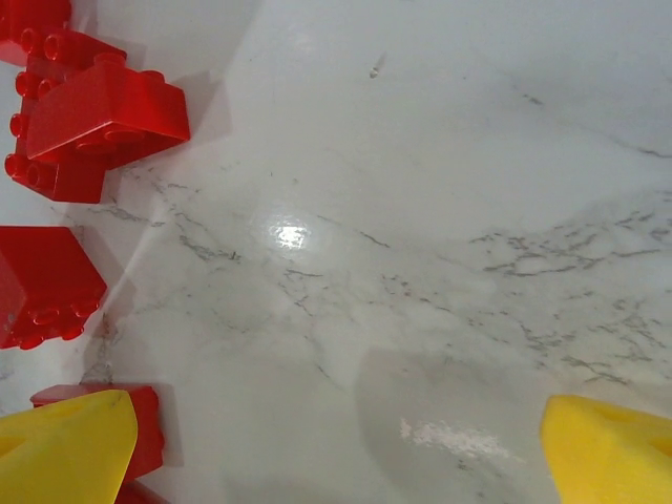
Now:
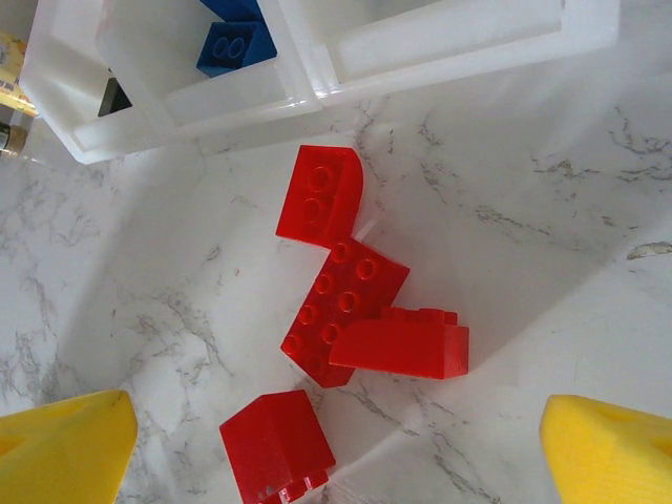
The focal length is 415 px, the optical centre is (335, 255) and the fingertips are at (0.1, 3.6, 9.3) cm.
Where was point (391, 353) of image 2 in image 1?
[71, 116]
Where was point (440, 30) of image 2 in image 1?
out of view
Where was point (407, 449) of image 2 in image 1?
[158, 242]
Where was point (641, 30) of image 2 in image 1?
out of view
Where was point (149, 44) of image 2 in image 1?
out of view
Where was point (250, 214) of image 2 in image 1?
out of view
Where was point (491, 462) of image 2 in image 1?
[224, 219]
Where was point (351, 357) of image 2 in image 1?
[43, 140]
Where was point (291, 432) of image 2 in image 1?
[32, 258]
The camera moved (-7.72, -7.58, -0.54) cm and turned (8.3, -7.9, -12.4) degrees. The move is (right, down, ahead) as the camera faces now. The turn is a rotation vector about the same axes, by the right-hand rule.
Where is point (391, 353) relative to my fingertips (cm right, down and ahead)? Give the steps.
In image 1: (71, 116)
Lens distortion: small
Without the rotation = (71, 116) rotated by (-8.3, 7.9, 12.4) degrees = (179, 145)
Disparity in x = 179 − 391 = -212 px
Pixels from centre = 179 − 335 = -156 px
Depth = (focal length × move right − pixels from centre × move ahead) / disparity = (415 × (-7.72) − (-156) × (-0.54)) / (-212) = (-3203.8 − 84.24) / (-212) = -3288.04 / (-212) = 15.5 cm
Right of the camera = (x − centre x) × depth / focal length = (391 − 335) × 15.5 / 415 = 2.1 cm
Down from the camera = (y − centre y) × depth / focal length = (353 − 255) × 15.5 / 415 = 3.7 cm
Offset = (right, down, depth) − fingertips = (2.1, 3.7, 15.5) − (0.1, 3.6, 9.3) = (2.0, 0.1, 6.2) cm
Would the fingertips close on that exact spot? no
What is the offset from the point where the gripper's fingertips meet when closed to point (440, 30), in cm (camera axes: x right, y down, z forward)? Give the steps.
In image 1: out of view, so can't triangulate
Depth ≈ 15.6 cm
Right of the camera = (x − centre x) × depth / focal length = (440 − 335) × 15.6 / 415 = 3.9 cm
Down from the camera = (y − centre y) × depth / focal length = (30 − 255) × 15.6 / 415 = -8.5 cm
Offset = (right, down, depth) − fingertips = (3.9, -8.5, 15.6) − (0.1, 3.6, 9.3) = (3.8, -12.1, 6.3) cm
Would the fingertips close on that exact spot? no
